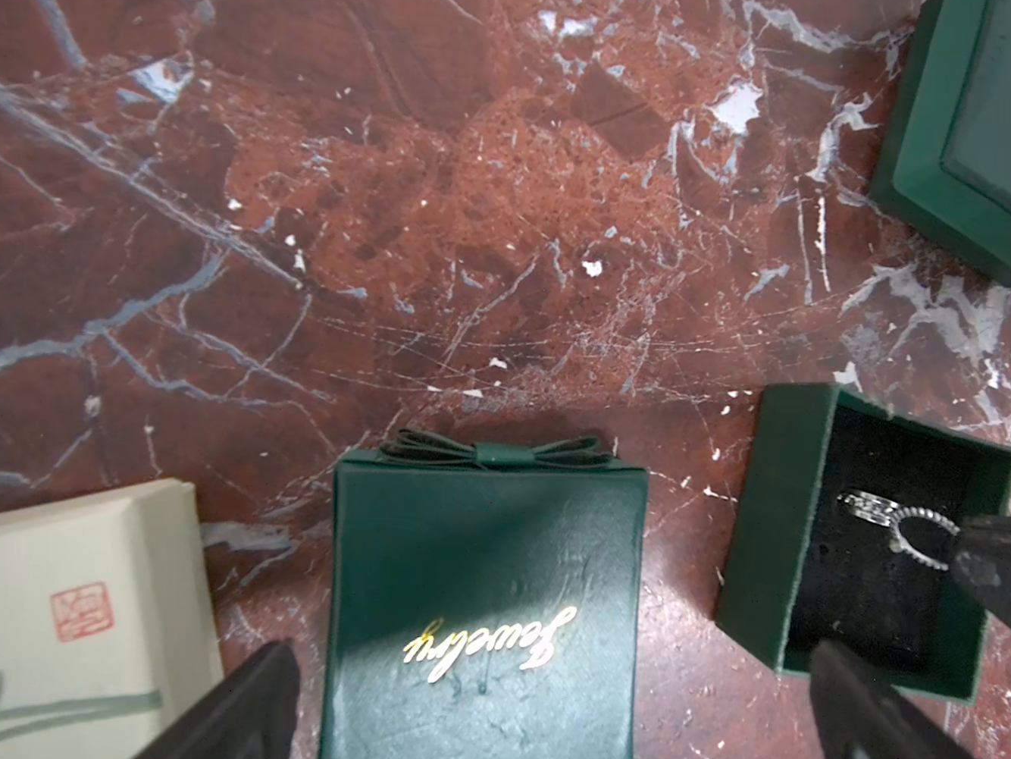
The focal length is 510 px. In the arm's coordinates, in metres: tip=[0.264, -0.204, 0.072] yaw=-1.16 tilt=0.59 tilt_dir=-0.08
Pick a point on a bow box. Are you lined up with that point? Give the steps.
Bow box: pixel (488, 541)
Spot straight below the gripper: (510, 594)
Gap right in the picture ≈ -0.006 m
Gap up in the picture ≈ 0.014 m
Picture right, in the arm's axes = (cos(yaw), sin(yaw)) = (cos(-1.16), sin(-1.16)) = (0.399, -0.917)
Picture up, in the arm's axes = (-sin(yaw), cos(yaw)) = (0.917, 0.399)
Move = gap right × picture right + gap up × picture up = -0.006 × (0.399, -0.917) + 0.014 × (0.917, 0.399) = (0.010, 0.011) m
Target = tip + move = (0.264, -0.204) + (0.010, 0.011) = (0.274, -0.193) m
Length of the move = √(0.010² + 0.011²) = 0.015 m
Lined up (within 0.02 m)? 0.015 < 0.02, so yes
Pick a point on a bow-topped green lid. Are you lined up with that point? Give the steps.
Bow-topped green lid: pixel (417, 449)
Spot straight below the gripper: (510, 594)
Gap right in the picture ≈ -0.024 m
Gap up in the picture ≈ 0.035 m
Picture right, in the arm's axes = (cos(yaw), sin(yaw)) = (cos(-1.16), sin(-1.16)) = (0.399, -0.917)
Picture up, in the arm's axes = (-sin(yaw), cos(yaw)) = (0.917, 0.399)
Move = gap right × picture right + gap up × picture up = -0.024 × (0.399, -0.917) + 0.035 × (0.917, 0.399) = (0.023, 0.036) m
Target = tip + move = (0.264, -0.204) + (0.023, 0.036) = (0.287, -0.168) m
Length of the move = √(0.023² + 0.036²) = 0.043 m
Lined up (within 0.02 m)? 0.043 ≥ 0.02, so no
